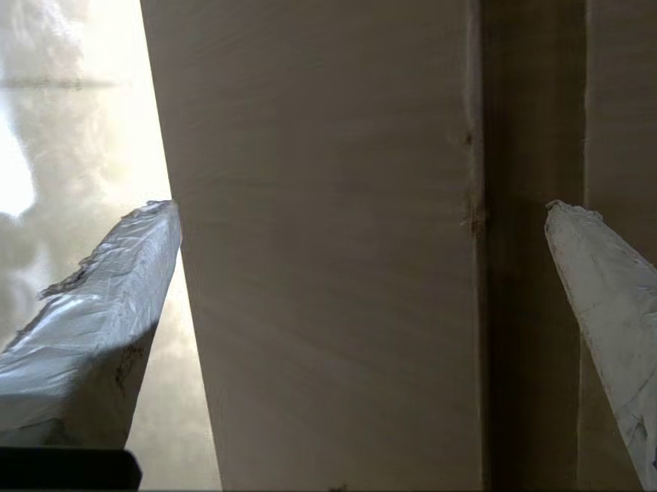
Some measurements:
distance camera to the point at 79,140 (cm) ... 44.8
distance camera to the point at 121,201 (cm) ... 47.7
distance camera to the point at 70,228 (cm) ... 45.5
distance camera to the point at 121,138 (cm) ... 46.8
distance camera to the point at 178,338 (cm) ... 52.9
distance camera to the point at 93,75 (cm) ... 44.4
